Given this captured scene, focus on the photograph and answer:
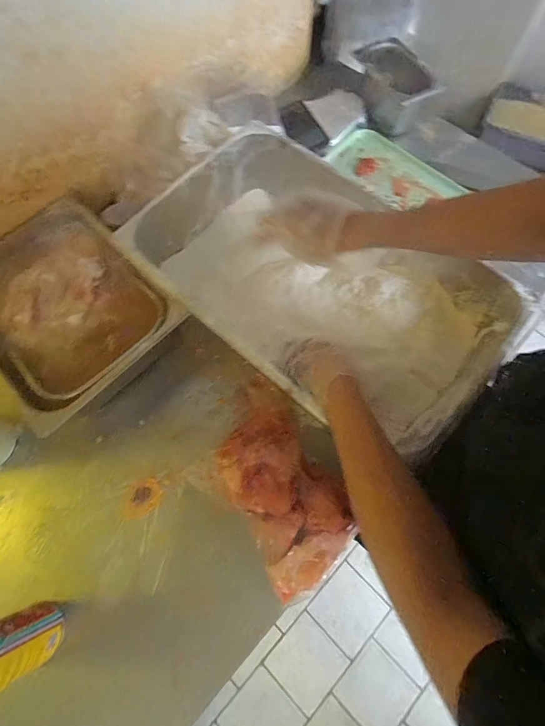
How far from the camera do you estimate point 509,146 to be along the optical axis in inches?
55.08

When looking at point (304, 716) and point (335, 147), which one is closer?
point (335, 147)

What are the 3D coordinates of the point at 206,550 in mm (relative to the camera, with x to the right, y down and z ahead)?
(-95, 269, 511)

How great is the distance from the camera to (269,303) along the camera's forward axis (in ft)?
1.937

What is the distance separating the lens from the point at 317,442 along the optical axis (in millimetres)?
517

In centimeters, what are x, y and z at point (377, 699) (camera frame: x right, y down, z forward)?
(34.3, 109.7, 115.8)

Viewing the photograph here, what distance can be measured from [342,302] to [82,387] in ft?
1.368

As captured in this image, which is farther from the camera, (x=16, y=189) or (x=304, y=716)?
(x=304, y=716)

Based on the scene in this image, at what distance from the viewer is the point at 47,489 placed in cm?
54.5

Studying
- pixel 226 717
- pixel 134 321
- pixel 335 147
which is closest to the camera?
pixel 134 321

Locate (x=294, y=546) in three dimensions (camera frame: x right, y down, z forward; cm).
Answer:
(2.8, 23.5, 45.5)

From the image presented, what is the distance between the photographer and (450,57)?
1542 millimetres

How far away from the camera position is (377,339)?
0.568 m

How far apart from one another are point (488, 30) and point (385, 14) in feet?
1.409

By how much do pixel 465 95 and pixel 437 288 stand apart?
5.347 ft

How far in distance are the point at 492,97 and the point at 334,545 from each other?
2021mm

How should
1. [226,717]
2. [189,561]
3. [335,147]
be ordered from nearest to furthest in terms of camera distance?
[189,561] → [335,147] → [226,717]

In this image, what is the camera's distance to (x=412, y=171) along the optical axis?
0.723 meters

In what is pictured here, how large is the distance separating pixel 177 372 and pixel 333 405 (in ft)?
1.039

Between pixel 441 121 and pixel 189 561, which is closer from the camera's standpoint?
pixel 189 561

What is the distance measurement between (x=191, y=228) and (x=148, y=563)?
1.761ft

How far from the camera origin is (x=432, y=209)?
38.2 centimetres

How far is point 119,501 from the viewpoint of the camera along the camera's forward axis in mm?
533
